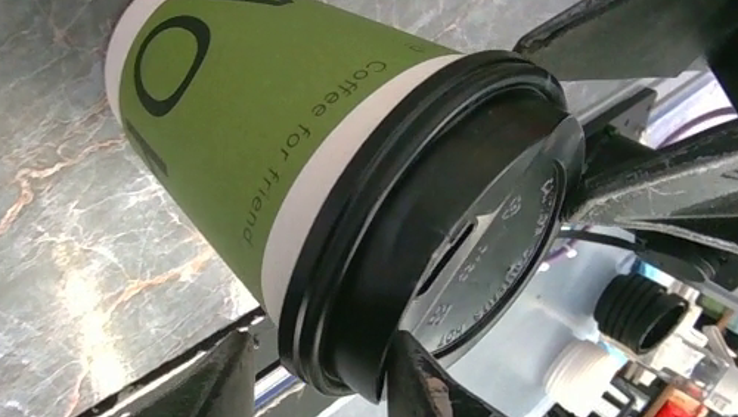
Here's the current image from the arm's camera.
[INFO] 3D dist the spot at pixel (226,28) to the spot at pixel (582,388): 76.2 centimetres
[INFO] nearer the camera, the spot at pixel (28,134) or the spot at pixel (582,388): the spot at pixel (28,134)
[INFO] the spot at pixel (0,401) range from camera: 21.2 centimetres
[INFO] the spot at pixel (226,28) z distance from camera: 15.5 centimetres
[INFO] nearest to cam (the spot at pixel (84,246)|the spot at pixel (375,237)): the spot at pixel (375,237)
[INFO] distance camera to the spot at pixel (445,400): 9.7 centimetres
